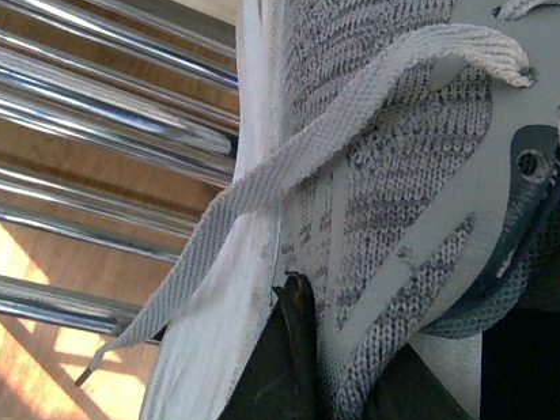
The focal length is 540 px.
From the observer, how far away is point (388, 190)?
77 millimetres

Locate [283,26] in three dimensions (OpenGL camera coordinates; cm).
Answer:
(0.1, 4.2, -12.2)

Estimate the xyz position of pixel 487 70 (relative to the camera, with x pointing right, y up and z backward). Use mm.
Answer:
(29, 19, -74)

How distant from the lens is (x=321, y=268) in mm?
83

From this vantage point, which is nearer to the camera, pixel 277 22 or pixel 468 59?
pixel 468 59

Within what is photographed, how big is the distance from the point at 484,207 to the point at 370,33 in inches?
1.58

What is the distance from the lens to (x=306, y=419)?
6.4 centimetres

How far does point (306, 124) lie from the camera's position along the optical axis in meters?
0.102

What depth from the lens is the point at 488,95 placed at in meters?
0.075

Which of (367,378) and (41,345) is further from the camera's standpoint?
(41,345)

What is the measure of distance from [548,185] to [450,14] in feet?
0.107

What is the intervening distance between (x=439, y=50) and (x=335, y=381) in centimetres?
4.7

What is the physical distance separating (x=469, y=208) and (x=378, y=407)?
0.089ft

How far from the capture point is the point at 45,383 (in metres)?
0.624

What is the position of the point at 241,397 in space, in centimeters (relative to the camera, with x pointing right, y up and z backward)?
(-0.5, -2.2, -6.6)

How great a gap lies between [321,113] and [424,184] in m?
0.027

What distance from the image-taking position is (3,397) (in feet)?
1.992

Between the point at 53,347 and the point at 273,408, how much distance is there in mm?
634

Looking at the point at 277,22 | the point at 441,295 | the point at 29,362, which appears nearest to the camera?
the point at 441,295

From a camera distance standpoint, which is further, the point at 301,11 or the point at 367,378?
the point at 301,11

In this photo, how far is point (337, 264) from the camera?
0.080 metres

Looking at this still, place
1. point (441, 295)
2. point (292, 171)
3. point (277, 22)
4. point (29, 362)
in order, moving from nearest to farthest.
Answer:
point (441, 295) → point (292, 171) → point (277, 22) → point (29, 362)

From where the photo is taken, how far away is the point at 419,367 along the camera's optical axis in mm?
71
